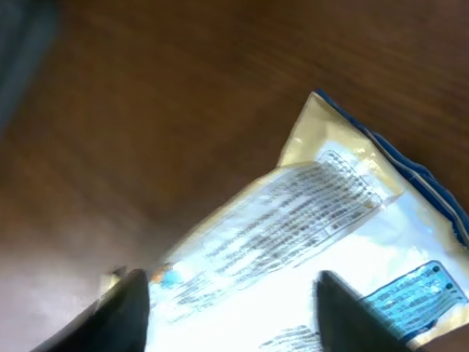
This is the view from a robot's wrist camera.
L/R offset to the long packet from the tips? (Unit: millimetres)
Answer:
Right by 54 mm
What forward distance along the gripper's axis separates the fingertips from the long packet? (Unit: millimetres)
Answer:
64 mm
